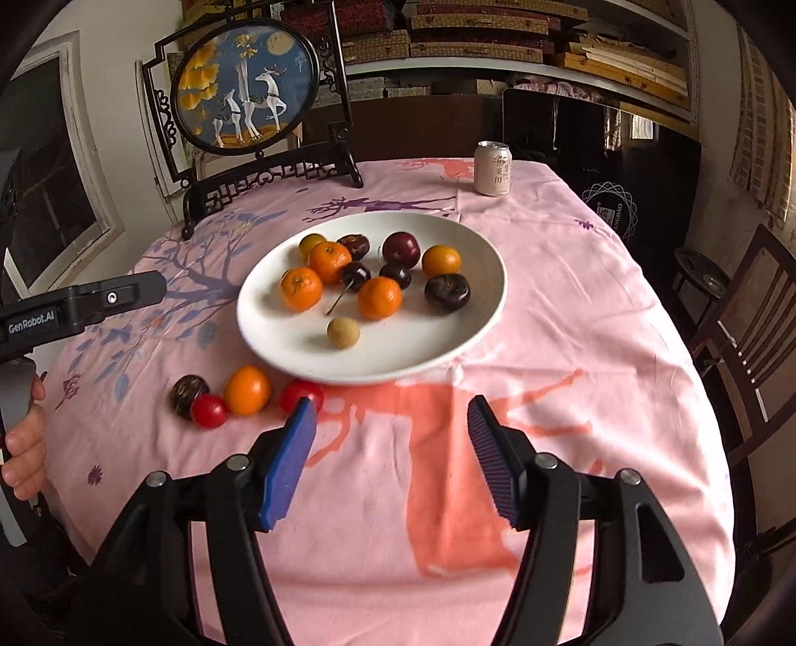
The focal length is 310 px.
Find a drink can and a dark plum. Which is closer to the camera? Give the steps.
Drink can: pixel (493, 155), depth ≈ 42.2 cm
Dark plum: pixel (391, 270), depth ≈ 27.9 cm
Depths: 27.9 < 42.2
Answer: dark plum
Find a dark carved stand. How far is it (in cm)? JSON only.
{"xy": [330, 158], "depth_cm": 56.4}
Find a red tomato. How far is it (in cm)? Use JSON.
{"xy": [208, 409], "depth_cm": 19.5}
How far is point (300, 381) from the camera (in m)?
0.205
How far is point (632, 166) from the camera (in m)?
1.431
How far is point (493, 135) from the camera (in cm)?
97.5
